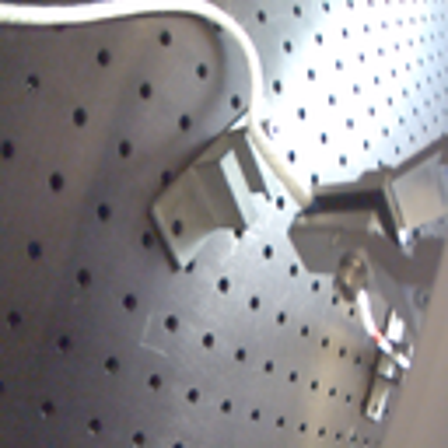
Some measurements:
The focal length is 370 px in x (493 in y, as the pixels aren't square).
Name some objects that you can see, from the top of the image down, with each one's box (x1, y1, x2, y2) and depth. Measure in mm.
1. gray metal bracket: [150, 130, 273, 266], 173 mm
2. gray metal bracket: [364, 312, 406, 424], 290 mm

